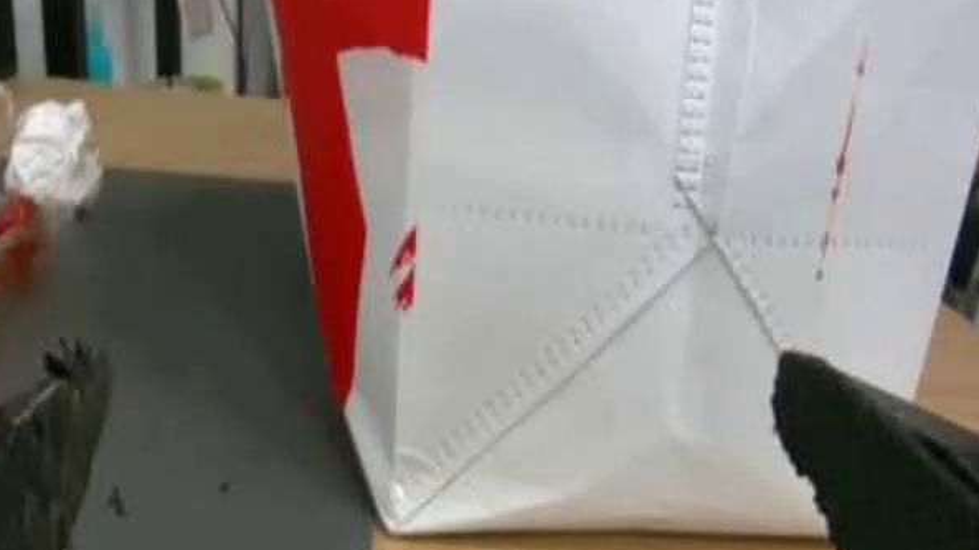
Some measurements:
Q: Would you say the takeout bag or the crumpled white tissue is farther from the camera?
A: crumpled white tissue
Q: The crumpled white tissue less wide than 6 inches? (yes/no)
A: Yes.
